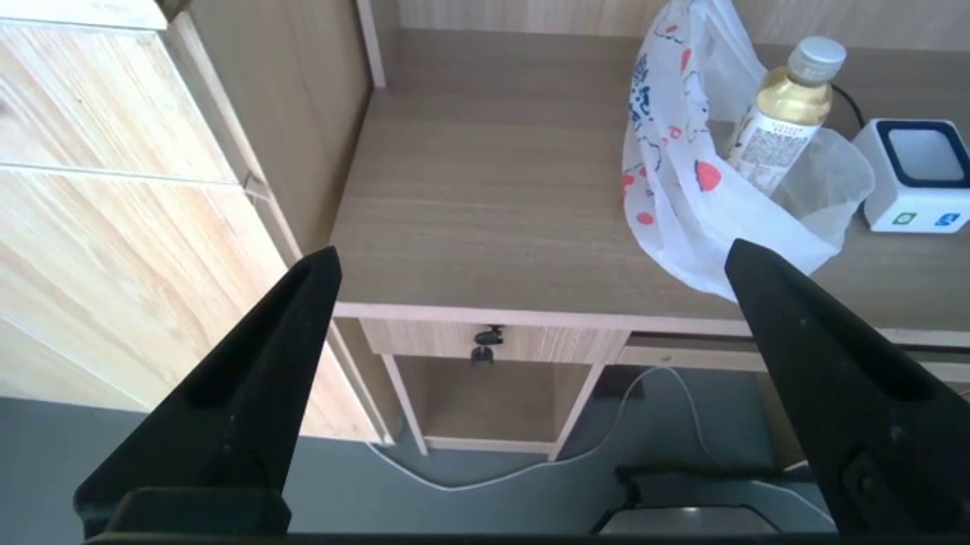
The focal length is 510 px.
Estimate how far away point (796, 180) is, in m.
0.537
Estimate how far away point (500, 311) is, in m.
0.467
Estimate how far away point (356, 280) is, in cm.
48.4
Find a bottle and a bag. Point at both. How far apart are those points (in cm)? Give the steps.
Bottle: pixel (779, 123), depth ≈ 44.2 cm
Bag: pixel (694, 206), depth ≈ 45.4 cm
Offset across the image ≈ 10.1 cm
Depth offset = 45.4 - 44.2 = 1.2 cm
Total distance = √(offset across the image² + depth offset²) = √(10.1² + 1.2²) = 10.2 cm
